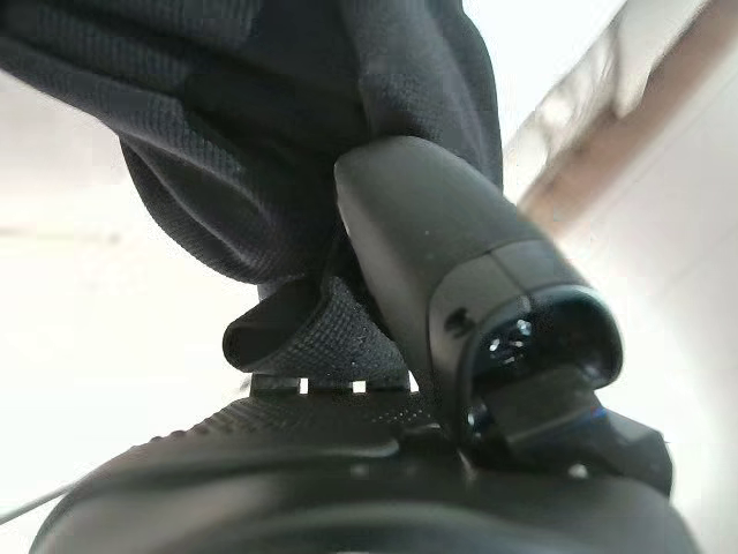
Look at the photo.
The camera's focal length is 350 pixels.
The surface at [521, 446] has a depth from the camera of 4.5 centimetres.
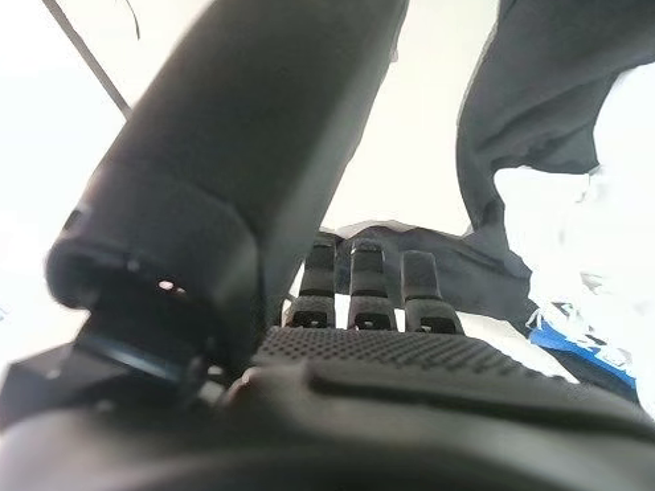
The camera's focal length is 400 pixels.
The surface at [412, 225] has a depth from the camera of 50.2 centimetres.
